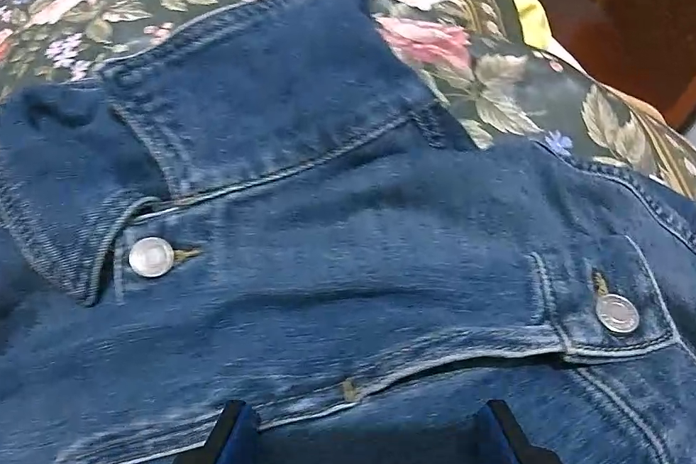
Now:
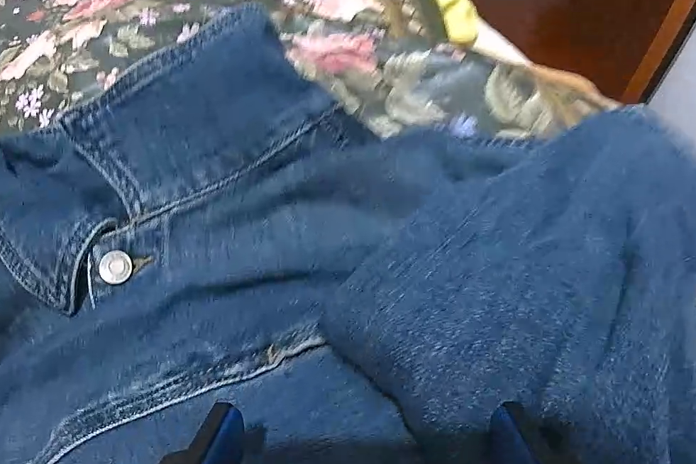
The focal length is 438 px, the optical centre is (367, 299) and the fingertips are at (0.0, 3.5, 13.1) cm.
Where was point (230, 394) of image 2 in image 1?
[293, 431]
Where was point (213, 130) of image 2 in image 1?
[289, 107]
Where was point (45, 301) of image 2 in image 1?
[59, 287]
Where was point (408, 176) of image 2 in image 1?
[512, 193]
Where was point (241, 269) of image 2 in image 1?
[315, 279]
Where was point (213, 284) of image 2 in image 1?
[279, 293]
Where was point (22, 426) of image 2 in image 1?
[22, 431]
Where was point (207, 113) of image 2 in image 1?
[283, 86]
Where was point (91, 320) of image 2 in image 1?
[115, 318]
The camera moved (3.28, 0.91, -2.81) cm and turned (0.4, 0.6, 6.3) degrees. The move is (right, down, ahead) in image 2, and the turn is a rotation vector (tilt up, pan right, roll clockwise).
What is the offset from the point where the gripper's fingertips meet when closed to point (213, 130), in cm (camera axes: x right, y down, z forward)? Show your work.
Same point in image 1: (289, 107)
Lens distortion: too large to triangulate
Depth by eye ≈ 19.1 cm
Right of the camera ≈ -7.4 cm
Down from the camera ≈ -8.1 cm
From the fingertips = (right, down, depth) − fingertips = (-7.4, -8.1, 19.1) − (0.0, 3.5, 13.1) = (-7.4, -11.6, 6.0) cm
Would closing now pinch that exact spot? no
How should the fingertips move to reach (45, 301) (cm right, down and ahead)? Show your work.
Same point in image 1: (59, 287)
Lens distortion: too large to triangulate
Depth by eye ≈ 18.0 cm
Right of the camera ≈ -16.6 cm
Down from the camera ≈ 0.1 cm
From the fingertips = (right, down, depth) − fingertips = (-16.6, 0.1, 18.0) − (0.0, 3.5, 13.1) = (-16.6, -3.4, 4.9) cm
Would closing now pinch that exact spot? no
